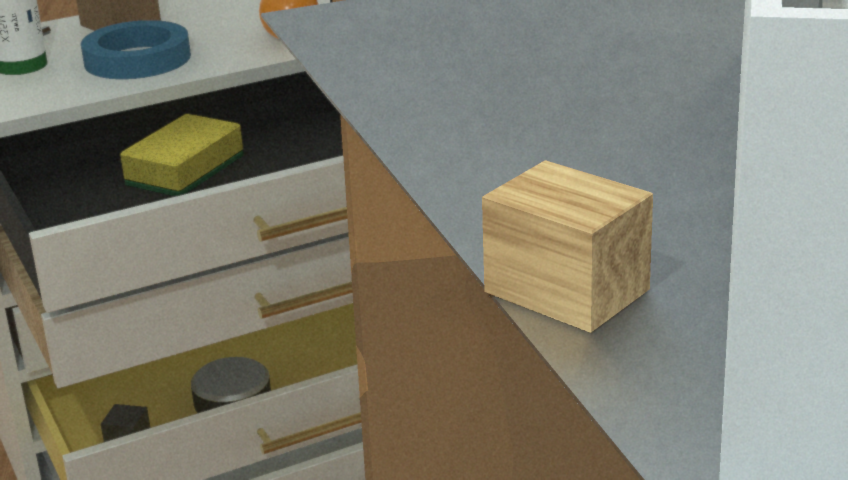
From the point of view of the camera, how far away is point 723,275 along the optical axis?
0.44 m

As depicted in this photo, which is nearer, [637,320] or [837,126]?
[837,126]

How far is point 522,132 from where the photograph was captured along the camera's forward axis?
0.54 meters

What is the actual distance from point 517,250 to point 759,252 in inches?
4.40

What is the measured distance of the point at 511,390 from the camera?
390 mm

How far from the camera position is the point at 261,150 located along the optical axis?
4.848 feet

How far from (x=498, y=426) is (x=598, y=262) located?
59mm

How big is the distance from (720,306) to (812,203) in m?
0.12

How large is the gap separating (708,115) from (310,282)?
32.63 inches

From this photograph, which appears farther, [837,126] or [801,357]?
[801,357]

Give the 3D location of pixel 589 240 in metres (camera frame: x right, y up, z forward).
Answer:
(0.046, 0.000, 0.397)

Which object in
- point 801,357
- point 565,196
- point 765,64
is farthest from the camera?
point 565,196

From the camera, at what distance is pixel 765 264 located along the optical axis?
317 mm

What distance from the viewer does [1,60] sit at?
145.3cm

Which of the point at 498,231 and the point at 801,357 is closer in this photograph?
the point at 801,357

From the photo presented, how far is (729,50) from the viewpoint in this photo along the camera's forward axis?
60.7cm

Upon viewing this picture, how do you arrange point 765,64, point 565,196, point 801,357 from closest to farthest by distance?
point 765,64, point 801,357, point 565,196

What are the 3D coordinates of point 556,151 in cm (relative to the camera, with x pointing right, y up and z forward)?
(4.9, 3.3, 52.3)

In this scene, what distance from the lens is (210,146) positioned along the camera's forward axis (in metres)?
1.41

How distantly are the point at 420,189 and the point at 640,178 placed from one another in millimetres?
78

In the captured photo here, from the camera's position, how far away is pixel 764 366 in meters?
0.33

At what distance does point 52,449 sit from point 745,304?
122.3 cm

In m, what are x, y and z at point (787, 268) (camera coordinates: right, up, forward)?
(0.081, -0.006, 0.316)
